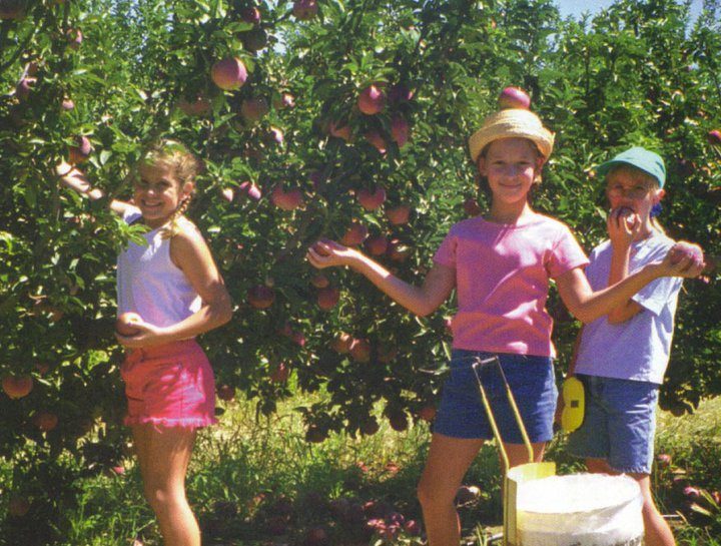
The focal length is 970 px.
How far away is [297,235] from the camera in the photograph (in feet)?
9.56

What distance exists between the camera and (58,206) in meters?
2.46

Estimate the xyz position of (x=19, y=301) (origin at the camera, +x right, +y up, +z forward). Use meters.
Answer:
(-0.91, -0.07, 2.58)

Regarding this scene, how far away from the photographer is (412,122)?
2855 mm

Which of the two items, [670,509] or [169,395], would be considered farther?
[670,509]

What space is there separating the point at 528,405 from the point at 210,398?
80 cm

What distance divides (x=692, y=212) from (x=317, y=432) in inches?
67.5

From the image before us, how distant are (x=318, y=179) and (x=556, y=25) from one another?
4.88 ft

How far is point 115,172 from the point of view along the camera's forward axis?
2.57 metres

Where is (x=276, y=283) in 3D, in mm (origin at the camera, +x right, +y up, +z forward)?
(-248, -30, 2875)

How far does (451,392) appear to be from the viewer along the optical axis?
8.04 ft

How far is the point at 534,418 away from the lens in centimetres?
241

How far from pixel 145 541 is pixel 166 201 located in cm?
152

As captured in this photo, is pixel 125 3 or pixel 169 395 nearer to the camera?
pixel 169 395

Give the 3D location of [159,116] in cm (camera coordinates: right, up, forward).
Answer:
(-54, 42, 262)

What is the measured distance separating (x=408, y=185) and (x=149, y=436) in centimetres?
128

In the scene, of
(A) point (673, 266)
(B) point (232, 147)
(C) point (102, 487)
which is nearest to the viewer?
(A) point (673, 266)

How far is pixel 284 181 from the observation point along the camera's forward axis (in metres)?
2.97

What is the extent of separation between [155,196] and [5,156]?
38cm

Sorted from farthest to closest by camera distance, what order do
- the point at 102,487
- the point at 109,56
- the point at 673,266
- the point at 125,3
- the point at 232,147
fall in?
the point at 125,3, the point at 102,487, the point at 232,147, the point at 109,56, the point at 673,266

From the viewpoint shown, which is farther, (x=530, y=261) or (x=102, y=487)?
(x=102, y=487)

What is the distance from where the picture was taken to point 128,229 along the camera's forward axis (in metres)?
2.27

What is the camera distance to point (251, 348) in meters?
2.94
